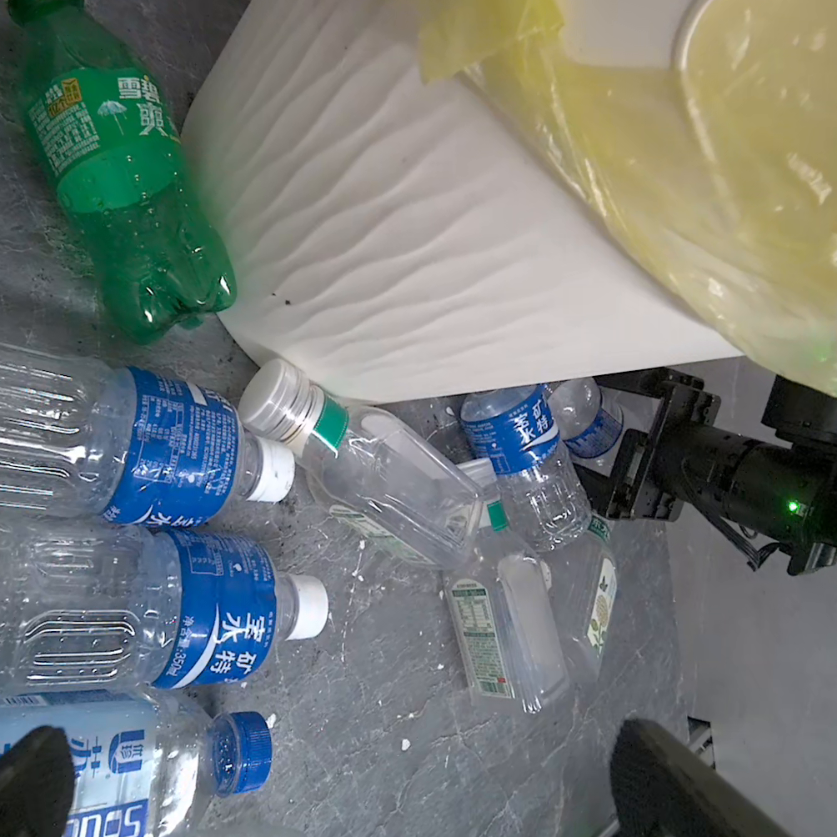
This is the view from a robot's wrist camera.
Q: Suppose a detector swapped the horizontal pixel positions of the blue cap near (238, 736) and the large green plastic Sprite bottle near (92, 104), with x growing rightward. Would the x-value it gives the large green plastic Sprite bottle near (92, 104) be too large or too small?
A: too large
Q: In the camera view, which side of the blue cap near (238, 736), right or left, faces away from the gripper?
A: left
